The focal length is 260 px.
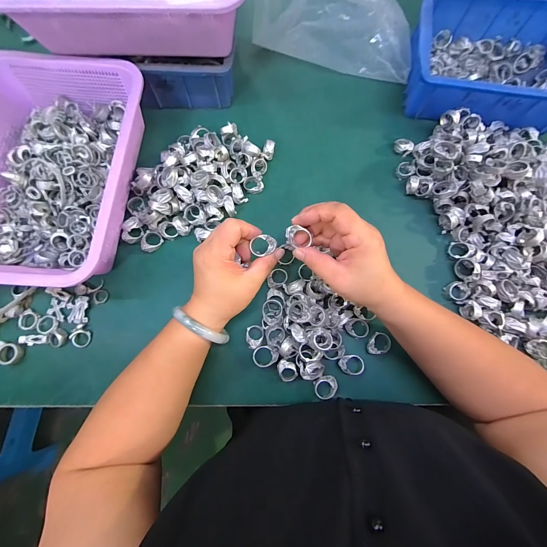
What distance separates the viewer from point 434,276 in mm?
365

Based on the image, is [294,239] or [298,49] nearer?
[294,239]

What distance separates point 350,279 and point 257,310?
14.2cm

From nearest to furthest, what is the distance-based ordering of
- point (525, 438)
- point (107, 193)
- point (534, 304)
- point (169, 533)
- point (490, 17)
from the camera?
1. point (169, 533)
2. point (525, 438)
3. point (107, 193)
4. point (534, 304)
5. point (490, 17)

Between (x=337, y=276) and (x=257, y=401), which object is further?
(x=257, y=401)

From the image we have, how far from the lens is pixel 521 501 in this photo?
169mm

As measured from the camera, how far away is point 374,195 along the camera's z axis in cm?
38.8

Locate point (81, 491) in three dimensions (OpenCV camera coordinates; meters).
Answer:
(-0.166, 0.190, 0.228)

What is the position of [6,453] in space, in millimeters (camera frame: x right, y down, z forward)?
(-776, 524, 764)

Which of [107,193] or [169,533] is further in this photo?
[107,193]

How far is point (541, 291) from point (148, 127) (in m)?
0.594

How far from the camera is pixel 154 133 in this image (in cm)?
40.9

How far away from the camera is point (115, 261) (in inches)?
14.15

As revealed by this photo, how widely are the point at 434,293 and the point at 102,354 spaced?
44.7cm

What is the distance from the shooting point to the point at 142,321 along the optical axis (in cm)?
34.9

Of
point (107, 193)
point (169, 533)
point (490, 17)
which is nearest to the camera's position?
point (169, 533)

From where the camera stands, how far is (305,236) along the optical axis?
11.08 inches

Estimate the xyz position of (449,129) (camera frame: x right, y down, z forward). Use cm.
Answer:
(25.3, -20.8, 37.8)

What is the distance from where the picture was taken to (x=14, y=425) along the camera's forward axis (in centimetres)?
78.3

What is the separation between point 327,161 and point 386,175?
0.092 meters

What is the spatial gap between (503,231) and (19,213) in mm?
660

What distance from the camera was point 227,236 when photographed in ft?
0.810
